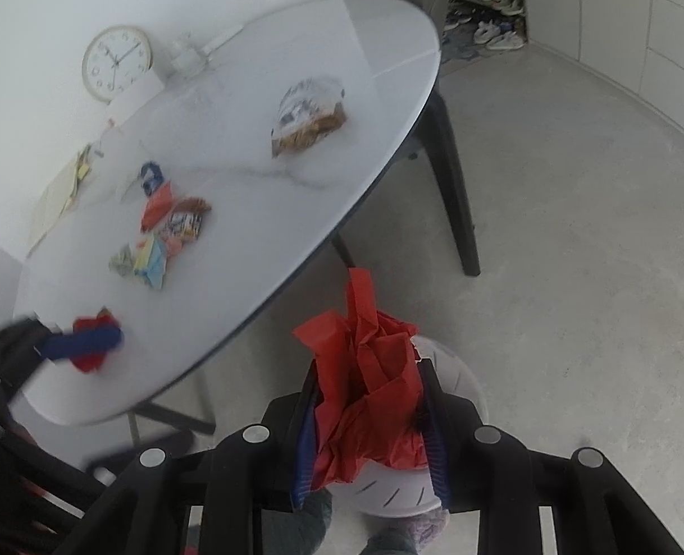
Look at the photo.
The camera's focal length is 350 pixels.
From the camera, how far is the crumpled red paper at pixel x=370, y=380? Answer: 105 mm
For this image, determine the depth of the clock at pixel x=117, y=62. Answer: 747 mm
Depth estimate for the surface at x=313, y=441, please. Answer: 88 mm
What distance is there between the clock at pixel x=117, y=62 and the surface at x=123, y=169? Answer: 502 mm
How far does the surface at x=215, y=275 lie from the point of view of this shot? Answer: 342 mm
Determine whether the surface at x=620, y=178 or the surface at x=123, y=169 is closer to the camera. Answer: the surface at x=123, y=169
